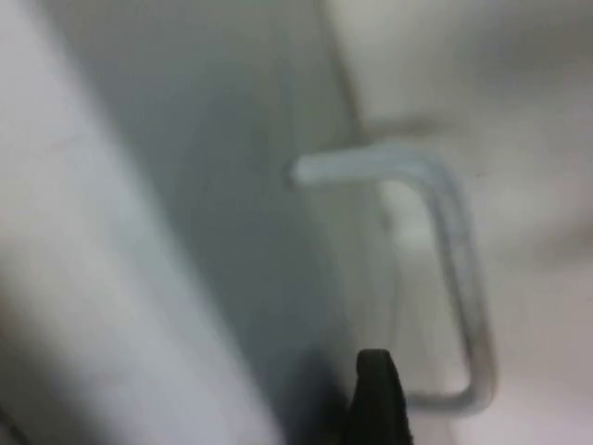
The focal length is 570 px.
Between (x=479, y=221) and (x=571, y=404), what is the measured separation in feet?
0.231

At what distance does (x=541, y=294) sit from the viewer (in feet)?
0.527

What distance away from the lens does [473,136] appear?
0.143 m

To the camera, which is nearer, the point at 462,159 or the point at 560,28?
the point at 560,28

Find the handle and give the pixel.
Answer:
(446, 250)

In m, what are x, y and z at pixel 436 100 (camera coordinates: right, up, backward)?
(0.034, 0.033, -0.142)

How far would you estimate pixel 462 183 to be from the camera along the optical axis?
0.498ft

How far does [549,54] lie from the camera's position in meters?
0.124

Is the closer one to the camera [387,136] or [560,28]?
[560,28]

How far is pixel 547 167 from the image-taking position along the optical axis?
0.456 feet

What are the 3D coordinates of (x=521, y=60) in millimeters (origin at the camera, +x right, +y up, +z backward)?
(49, 38, -128)

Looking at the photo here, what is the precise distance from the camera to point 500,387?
0.188 metres

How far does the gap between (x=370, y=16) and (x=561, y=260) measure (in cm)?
8.0

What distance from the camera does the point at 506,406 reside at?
0.192 meters

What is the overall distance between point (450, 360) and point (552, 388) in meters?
0.033

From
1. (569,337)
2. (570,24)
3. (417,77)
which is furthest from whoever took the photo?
(569,337)

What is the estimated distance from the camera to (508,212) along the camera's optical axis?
0.151m
